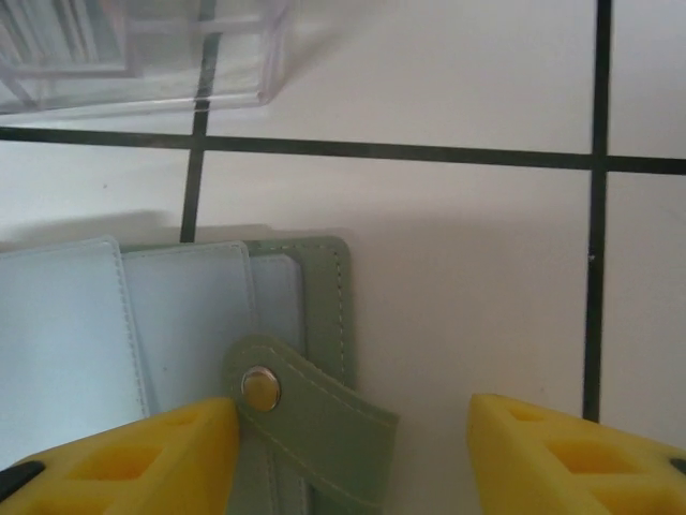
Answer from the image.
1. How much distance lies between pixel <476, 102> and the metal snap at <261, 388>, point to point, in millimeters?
They're about 86 mm apart.
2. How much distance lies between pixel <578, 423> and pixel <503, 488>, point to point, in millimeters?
They're about 18 mm apart.
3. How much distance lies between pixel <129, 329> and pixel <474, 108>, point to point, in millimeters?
They're about 100 mm apart.
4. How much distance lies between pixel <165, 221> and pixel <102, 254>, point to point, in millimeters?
They're about 17 mm apart.
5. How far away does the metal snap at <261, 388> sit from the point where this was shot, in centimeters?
That's 9.6 cm.
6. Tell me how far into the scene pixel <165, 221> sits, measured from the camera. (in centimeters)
It's roughly 10.8 cm from the lens.
